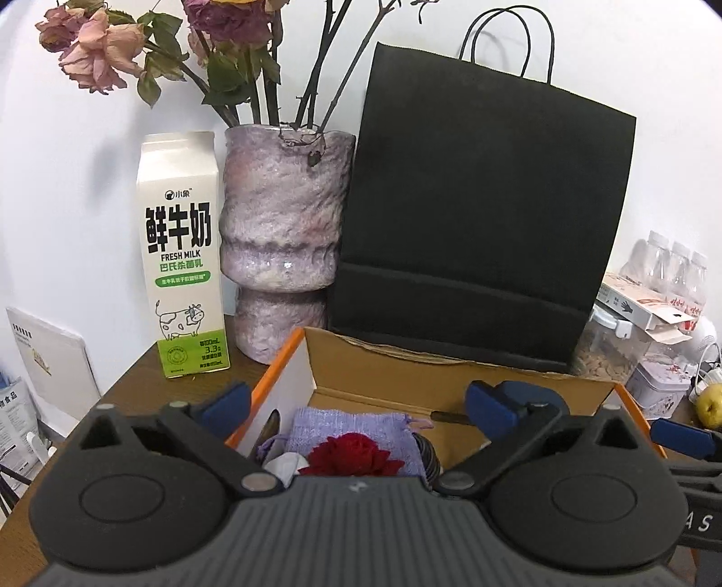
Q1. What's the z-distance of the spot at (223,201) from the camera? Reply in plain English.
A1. About 28.5 cm.

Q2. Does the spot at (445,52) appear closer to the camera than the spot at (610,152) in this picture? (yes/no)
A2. No.

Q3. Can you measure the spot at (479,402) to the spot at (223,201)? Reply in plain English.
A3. I get 27.2 cm.

